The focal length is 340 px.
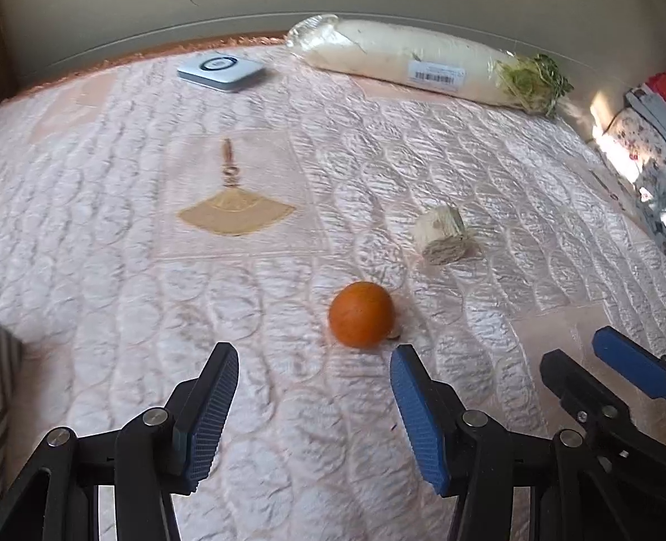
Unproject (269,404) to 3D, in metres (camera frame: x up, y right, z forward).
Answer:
(-0.063, -0.029, 0.150)

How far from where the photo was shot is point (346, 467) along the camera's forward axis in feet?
0.449

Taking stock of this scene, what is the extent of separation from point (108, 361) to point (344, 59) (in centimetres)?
34.1

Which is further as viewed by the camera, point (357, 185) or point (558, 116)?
point (558, 116)

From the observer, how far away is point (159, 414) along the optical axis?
73 mm

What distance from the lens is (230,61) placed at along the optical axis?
0.316 meters

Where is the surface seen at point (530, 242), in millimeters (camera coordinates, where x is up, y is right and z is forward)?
(21, 147, 225)

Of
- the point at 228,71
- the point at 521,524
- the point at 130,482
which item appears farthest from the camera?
the point at 228,71

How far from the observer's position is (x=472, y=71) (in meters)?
0.297

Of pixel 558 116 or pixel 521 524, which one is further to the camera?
pixel 558 116

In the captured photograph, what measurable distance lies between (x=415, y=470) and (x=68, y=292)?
21.9 centimetres

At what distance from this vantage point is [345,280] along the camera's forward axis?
19.3 cm

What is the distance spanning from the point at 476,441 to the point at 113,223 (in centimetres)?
23.8

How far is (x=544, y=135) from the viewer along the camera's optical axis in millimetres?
323

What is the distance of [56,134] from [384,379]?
1.275 feet

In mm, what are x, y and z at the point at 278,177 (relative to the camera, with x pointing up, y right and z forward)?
(66, -38, 237)

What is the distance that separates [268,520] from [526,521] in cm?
12.9

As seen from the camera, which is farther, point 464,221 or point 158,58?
point 158,58

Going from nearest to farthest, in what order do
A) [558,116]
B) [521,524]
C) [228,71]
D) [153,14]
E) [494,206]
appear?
[521,524] < [494,206] < [228,71] < [558,116] < [153,14]

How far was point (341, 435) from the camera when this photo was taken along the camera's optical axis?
0.477 feet

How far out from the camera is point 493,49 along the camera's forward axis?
298 mm

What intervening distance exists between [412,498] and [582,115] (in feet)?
4.328

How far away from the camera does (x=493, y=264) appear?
0.210 metres
